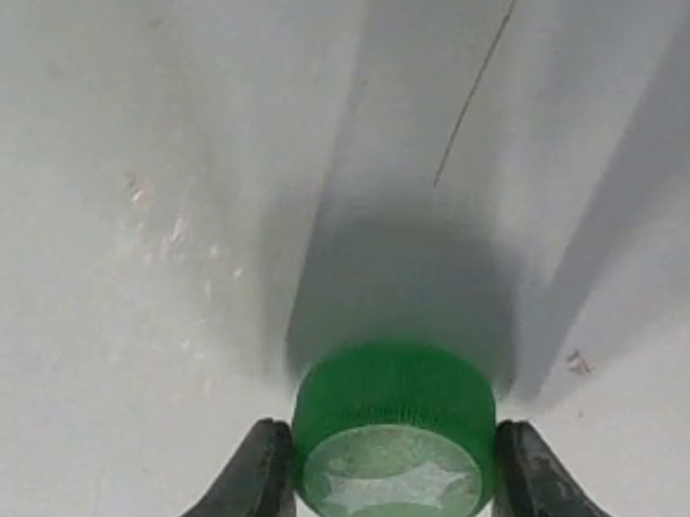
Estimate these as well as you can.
Say the depth of the point at (69, 55). Reply in plain English.
Answer: The point at (69, 55) sits about 12.5 centimetres away.
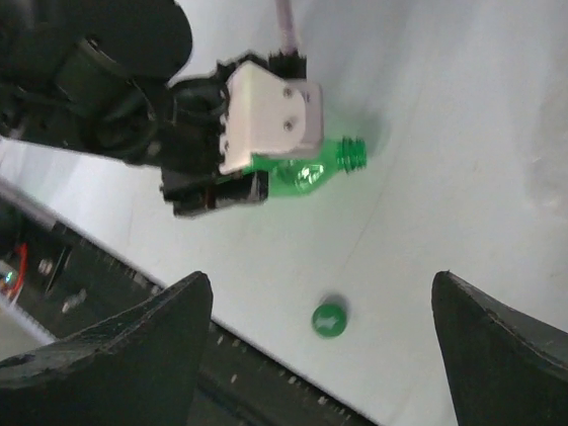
Say the depth of the point at (364, 227). Reply in plain English.
Answer: The point at (364, 227) sits about 38.2 centimetres away.
